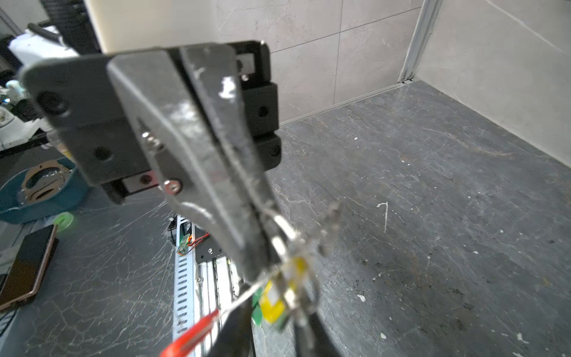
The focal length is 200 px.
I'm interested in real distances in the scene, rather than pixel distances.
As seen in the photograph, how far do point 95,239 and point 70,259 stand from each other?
0.196 feet

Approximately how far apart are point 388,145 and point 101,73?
0.59m

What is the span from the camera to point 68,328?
14.95 inches

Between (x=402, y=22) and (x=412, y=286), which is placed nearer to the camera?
(x=412, y=286)

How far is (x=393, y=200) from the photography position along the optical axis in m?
0.43

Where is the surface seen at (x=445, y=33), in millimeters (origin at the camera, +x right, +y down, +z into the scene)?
(515, -406, 596)

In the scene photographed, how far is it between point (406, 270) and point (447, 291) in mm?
59

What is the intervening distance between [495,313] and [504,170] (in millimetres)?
299

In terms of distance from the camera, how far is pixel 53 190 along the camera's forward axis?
57.0 centimetres

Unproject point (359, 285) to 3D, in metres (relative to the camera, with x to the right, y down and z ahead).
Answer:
(0.151, 0.175, 0.349)

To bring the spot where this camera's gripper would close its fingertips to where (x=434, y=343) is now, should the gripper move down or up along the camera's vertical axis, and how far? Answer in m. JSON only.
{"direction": "down", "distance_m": 0.174}

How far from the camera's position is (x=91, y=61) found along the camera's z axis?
6.9 centimetres

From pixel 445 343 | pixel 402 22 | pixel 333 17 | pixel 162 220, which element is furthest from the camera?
pixel 402 22

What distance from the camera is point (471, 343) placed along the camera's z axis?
285mm

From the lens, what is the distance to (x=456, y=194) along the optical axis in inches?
16.50

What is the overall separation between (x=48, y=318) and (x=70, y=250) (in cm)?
14.0

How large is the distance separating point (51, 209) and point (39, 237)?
8.3cm

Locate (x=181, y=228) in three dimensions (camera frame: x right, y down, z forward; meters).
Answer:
(-0.215, 0.108, 0.473)

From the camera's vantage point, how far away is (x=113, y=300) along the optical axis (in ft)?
1.31

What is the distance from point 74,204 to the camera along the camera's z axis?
560 millimetres

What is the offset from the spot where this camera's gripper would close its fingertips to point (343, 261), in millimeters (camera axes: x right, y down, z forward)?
(133, 95, 283)

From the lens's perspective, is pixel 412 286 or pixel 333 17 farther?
pixel 333 17

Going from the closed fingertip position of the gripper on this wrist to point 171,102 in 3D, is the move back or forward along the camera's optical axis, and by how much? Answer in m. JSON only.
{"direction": "back", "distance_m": 0.035}

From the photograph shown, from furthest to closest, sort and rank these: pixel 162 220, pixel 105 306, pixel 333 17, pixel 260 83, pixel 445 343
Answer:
pixel 333 17, pixel 162 220, pixel 105 306, pixel 445 343, pixel 260 83

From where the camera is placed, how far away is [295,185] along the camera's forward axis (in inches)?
19.64

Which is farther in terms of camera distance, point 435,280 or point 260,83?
point 435,280

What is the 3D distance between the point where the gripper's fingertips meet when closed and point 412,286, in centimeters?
35.8
